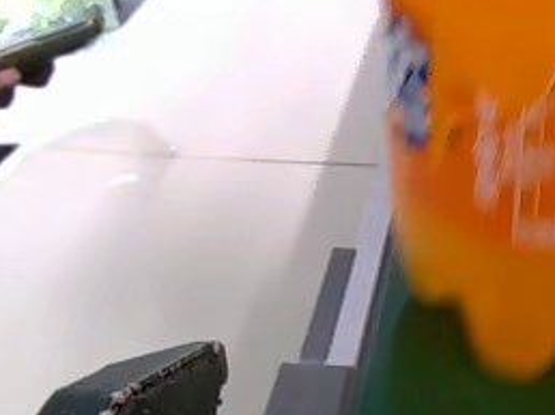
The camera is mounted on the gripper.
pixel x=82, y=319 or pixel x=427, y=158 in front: pixel x=427, y=158
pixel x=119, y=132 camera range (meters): 0.397
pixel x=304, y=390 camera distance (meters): 0.157
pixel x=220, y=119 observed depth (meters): 0.391
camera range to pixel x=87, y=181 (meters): 0.364
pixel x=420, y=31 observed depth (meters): 0.141
